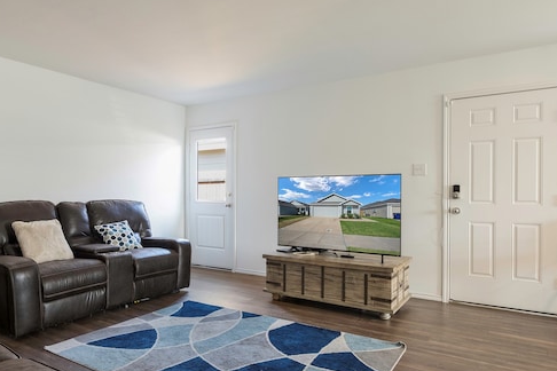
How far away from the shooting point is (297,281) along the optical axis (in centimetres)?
379

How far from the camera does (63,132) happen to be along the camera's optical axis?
413 centimetres

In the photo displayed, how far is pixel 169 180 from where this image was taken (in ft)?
17.9

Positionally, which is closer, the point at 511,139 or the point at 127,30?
the point at 127,30

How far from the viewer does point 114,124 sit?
469 cm

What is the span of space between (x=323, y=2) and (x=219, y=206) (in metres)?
3.29

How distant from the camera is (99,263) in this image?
3229mm

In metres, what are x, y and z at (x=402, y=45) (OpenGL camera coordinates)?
(1.09, 1.25, -3.58)

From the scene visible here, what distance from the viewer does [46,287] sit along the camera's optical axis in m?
2.78

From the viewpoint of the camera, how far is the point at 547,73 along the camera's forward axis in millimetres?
3676

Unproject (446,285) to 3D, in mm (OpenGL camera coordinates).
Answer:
(1667, -1009, -3987)

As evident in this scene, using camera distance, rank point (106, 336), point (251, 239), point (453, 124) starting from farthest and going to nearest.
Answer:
point (251, 239) > point (453, 124) > point (106, 336)

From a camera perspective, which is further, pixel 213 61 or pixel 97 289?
pixel 213 61

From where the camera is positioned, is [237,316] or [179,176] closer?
[237,316]

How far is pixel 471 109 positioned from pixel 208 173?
11.1ft

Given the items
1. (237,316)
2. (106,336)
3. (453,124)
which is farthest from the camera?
(453,124)

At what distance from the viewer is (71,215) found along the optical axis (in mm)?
3771

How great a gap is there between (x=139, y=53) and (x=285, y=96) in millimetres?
1972

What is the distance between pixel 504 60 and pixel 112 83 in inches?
163

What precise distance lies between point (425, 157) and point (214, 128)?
9.31 ft

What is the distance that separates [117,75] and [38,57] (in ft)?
2.63

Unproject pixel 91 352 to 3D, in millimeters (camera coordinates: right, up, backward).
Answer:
(-1269, -1129, -2461)

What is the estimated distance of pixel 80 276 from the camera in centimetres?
304
